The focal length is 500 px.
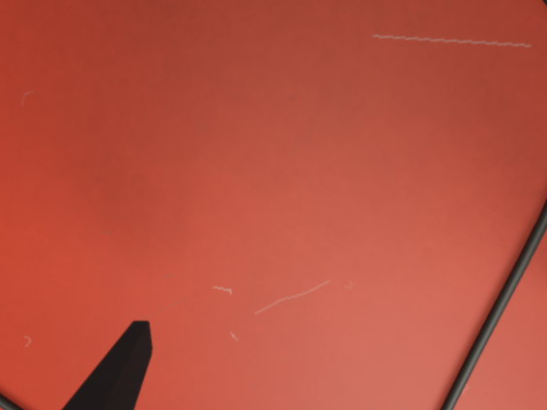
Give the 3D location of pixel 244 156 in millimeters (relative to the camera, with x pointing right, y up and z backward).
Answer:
(-8, 13, -133)

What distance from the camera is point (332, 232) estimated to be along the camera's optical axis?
134 mm

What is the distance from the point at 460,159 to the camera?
0.415 feet

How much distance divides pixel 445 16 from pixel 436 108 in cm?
2.2

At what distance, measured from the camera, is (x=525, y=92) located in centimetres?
12.2

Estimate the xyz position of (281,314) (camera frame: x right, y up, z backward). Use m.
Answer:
(0.002, -0.031, -0.139)

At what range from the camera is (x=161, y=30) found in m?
0.129

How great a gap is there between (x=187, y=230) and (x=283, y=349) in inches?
1.70

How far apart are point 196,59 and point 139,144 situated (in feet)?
0.090

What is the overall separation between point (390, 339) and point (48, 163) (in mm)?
106

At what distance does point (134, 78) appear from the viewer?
132 mm

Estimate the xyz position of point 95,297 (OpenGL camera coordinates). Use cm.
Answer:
(-5.1, -2.6, -14.5)

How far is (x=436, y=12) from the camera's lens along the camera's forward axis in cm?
12.1

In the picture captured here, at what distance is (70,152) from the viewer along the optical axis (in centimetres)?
13.8

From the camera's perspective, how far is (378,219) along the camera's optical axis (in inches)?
5.18

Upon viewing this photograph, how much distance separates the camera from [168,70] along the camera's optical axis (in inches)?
5.15

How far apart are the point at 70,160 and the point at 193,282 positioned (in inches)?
1.88
